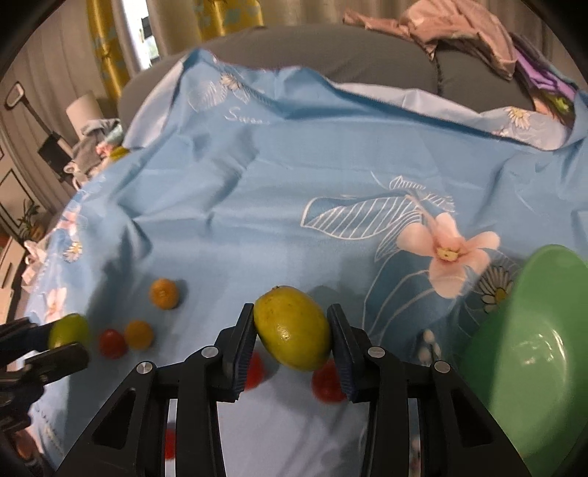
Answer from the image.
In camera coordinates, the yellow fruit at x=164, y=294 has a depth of 16 centimetres.
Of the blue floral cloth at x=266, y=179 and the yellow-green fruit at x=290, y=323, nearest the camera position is the yellow-green fruit.
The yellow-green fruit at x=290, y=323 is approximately 3 centimetres in width.
